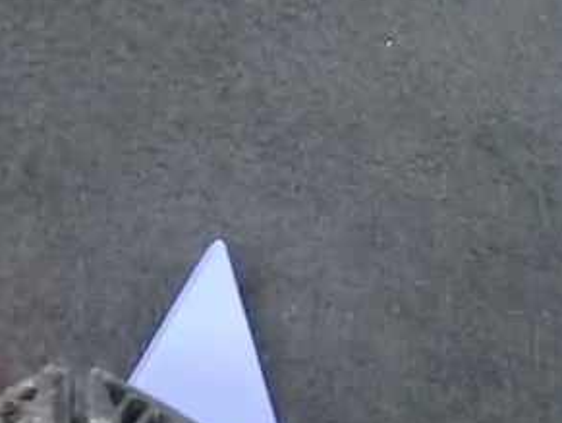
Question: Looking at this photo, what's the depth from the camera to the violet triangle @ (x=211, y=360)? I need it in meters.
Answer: 0.161 m

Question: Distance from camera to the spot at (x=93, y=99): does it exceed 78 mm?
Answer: yes

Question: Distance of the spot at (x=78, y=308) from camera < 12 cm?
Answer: no

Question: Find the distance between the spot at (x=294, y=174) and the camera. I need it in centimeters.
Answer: 19.8 cm

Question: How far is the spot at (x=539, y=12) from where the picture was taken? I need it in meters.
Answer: 0.239 m

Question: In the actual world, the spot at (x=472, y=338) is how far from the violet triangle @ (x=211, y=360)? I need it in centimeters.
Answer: 6.5 cm

